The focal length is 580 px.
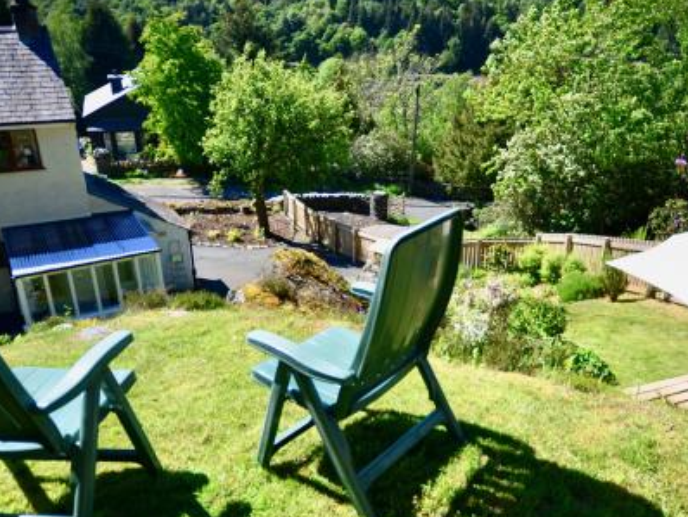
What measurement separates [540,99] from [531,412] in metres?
17.4

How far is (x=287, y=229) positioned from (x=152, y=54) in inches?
536

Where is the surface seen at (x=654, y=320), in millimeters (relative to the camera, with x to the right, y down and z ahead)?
(5672, 1137, 9895)

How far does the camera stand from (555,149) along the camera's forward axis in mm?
17416

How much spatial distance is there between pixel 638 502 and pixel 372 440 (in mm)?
1707

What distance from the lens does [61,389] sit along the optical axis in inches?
106

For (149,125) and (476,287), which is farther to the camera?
(149,125)

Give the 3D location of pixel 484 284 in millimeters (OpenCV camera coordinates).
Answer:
(2339, 430, 9274)

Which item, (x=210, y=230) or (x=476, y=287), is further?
(x=210, y=230)

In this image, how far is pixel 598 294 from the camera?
1228 cm

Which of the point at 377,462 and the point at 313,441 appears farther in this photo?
the point at 313,441

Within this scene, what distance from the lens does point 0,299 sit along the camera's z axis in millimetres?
17324

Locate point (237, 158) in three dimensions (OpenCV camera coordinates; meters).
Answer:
(-3.97, -3.88, 23.53)

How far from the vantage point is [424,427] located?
3.45 metres

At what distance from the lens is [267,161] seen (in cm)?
2360

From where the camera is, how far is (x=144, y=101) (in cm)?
3606

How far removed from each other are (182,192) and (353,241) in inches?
600

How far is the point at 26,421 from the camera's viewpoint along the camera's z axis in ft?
8.64

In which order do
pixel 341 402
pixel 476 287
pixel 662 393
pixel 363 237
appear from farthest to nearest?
pixel 363 237 → pixel 476 287 → pixel 662 393 → pixel 341 402

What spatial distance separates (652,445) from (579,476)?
70 centimetres

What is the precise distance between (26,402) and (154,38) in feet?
113

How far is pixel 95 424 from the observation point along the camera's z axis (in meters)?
2.87

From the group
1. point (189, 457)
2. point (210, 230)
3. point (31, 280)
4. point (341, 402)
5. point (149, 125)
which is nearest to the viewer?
point (341, 402)
